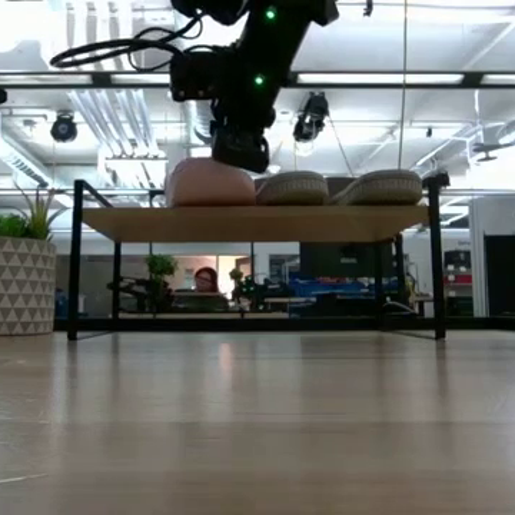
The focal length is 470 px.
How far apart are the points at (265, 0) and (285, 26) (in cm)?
2.7
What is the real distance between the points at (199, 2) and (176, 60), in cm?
5.8
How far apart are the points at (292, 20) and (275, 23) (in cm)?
1.5
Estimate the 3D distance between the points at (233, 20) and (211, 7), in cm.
3.1
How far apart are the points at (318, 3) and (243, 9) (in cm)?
7.9
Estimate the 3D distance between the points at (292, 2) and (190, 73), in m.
0.105
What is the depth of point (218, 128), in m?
0.445
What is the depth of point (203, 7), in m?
0.439
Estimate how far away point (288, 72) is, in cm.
45.5
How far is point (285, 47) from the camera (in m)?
0.425
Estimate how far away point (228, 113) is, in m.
0.484
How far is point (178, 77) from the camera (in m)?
0.448
